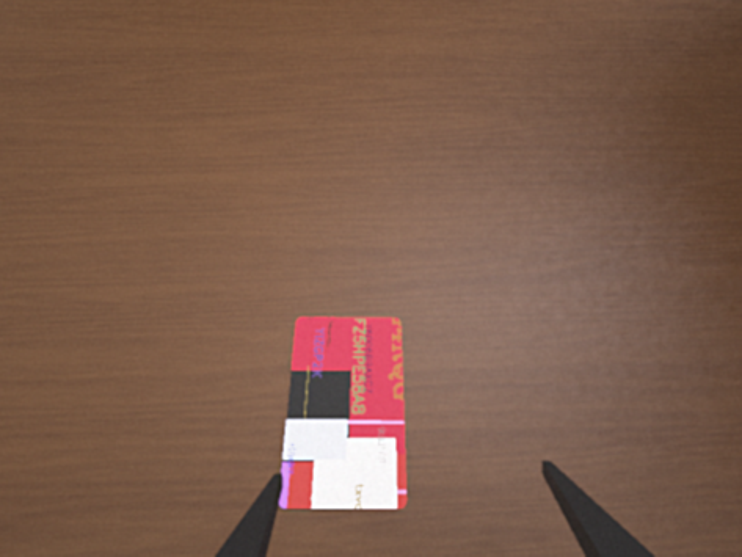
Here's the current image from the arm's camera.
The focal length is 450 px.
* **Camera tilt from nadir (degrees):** 27°
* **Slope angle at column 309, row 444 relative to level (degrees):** 0°
